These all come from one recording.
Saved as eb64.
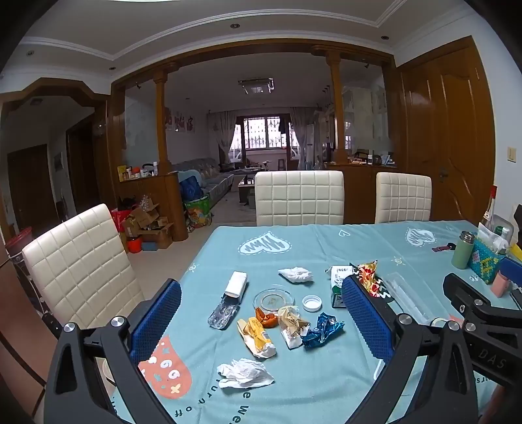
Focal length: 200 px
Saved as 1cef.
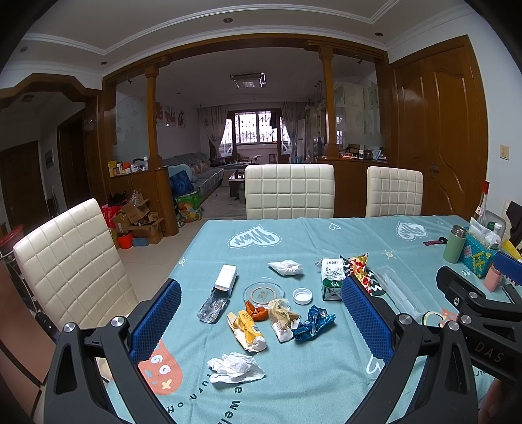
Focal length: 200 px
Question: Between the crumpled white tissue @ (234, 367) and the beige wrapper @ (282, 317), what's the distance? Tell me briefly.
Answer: Somewhere around 12.0 centimeters.

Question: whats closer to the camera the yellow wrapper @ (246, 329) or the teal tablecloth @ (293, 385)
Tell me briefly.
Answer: Looks like the teal tablecloth.

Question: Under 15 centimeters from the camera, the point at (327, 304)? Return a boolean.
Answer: false

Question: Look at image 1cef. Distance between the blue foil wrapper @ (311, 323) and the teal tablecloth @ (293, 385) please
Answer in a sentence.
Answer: It comes to 11.1 centimeters.

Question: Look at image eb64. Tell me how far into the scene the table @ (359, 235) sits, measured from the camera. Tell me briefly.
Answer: 66.2 centimeters.

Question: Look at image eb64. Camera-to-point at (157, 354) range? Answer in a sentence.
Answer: The point at (157, 354) sits about 26.4 centimeters away.

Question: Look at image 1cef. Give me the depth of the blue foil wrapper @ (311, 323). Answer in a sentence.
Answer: The depth is 29.5 centimeters.

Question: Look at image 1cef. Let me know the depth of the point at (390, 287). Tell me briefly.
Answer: 37.7 centimeters, roughly.

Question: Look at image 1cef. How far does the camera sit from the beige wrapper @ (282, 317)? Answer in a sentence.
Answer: Its depth is about 31.4 centimeters.

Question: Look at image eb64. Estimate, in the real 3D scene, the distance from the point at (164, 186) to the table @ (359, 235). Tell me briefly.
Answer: About 218.9 centimeters apart.

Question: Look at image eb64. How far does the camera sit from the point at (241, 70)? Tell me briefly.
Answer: 276.7 centimeters from the camera.

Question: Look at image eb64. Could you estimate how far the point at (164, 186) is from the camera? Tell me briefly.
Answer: Close to 217.4 centimeters.

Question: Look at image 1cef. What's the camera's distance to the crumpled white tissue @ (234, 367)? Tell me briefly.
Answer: Roughly 22.8 centimeters.

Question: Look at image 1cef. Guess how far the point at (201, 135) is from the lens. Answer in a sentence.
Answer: The point at (201, 135) sits about 500.8 centimeters away.

